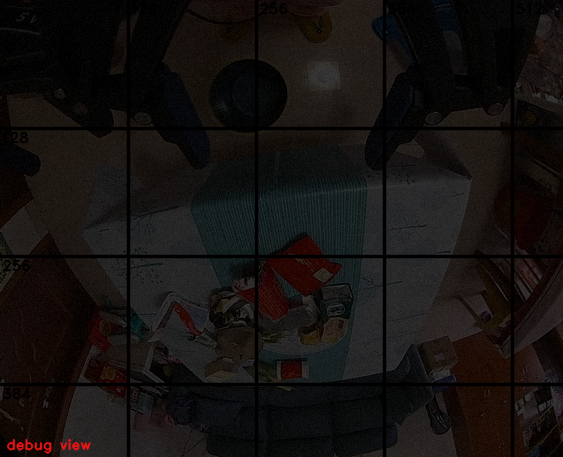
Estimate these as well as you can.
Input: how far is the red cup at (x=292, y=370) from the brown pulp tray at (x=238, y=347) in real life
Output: 8.5 inches.
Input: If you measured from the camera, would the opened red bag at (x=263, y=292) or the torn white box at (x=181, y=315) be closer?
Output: The opened red bag.
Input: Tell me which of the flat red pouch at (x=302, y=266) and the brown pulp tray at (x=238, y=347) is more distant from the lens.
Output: The brown pulp tray.
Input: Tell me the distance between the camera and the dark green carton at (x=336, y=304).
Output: 16.2 inches.
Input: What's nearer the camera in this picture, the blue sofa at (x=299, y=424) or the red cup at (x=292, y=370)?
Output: The red cup.
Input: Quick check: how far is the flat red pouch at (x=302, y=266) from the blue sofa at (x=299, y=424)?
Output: 91.0 inches.
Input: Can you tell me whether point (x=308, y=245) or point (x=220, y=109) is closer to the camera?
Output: Point (x=308, y=245).
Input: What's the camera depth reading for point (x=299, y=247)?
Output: 14.6 inches.
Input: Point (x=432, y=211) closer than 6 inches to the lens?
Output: No.
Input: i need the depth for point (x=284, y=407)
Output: 76.5 inches.
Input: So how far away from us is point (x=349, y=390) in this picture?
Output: 65.0 inches.
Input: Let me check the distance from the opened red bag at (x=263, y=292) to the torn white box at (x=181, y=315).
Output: 9.6 inches.
